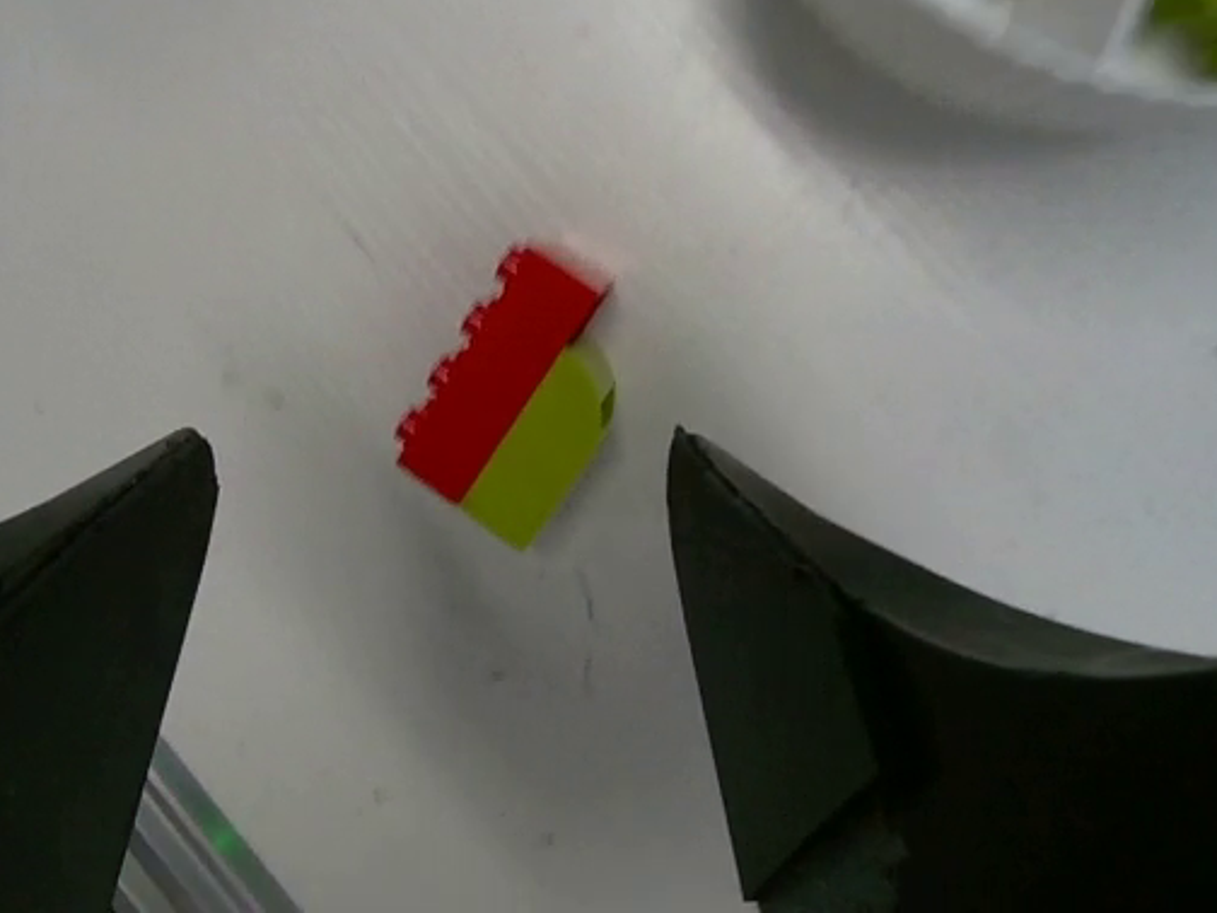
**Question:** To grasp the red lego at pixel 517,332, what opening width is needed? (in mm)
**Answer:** 19 mm

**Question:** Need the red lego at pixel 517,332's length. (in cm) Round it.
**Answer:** 6 cm

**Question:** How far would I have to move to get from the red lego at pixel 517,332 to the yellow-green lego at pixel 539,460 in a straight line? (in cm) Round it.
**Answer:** 3 cm

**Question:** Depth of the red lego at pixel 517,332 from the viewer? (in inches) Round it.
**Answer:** 9 in

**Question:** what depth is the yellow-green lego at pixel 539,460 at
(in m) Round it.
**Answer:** 0.22 m

